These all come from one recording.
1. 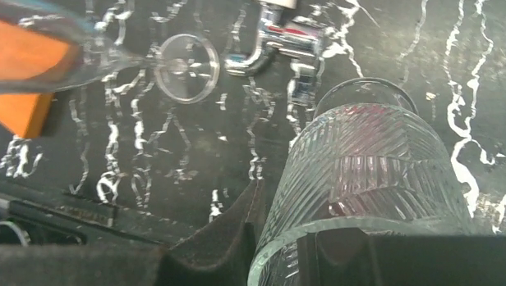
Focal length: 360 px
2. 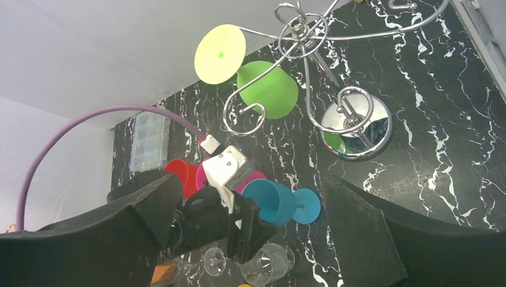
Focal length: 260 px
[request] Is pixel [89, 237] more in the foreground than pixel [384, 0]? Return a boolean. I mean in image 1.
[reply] False
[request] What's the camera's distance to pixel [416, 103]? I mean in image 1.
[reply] 0.276 meters.
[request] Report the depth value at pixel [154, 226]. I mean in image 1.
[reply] 0.397 meters.
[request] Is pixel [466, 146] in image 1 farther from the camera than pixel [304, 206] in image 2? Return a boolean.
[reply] False
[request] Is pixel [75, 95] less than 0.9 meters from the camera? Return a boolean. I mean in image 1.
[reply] True
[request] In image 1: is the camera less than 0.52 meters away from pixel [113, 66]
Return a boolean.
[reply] True
